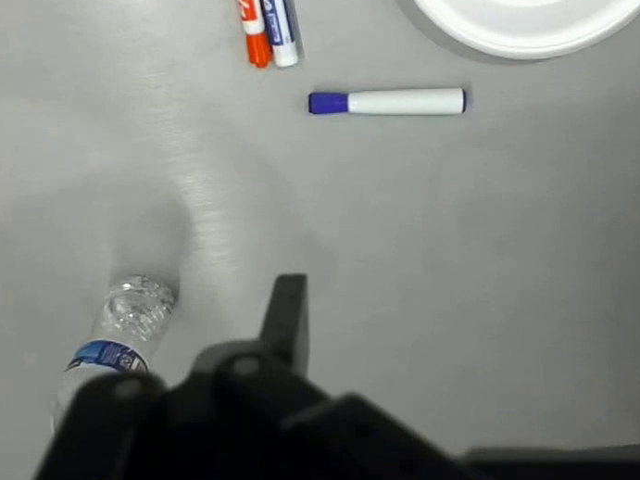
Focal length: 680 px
Looking through the camera, the purple-blue cap located at <330, 104> is about 0.54 metres away.
Of pixel <227, 131> and pixel <386, 472>, the one nearer the lens is pixel <386, 472>.
Along the camera's viewing axis, pixel <397, 371> is 0.73 metres out.
Between pixel <511, 50> and pixel <318, 312>, the one lying at greater depth is pixel <318, 312>.
The estimated depth of pixel <156, 54> from the camera is 0.54 metres.
The image puts pixel <151, 72> at a depth of 0.55 metres.
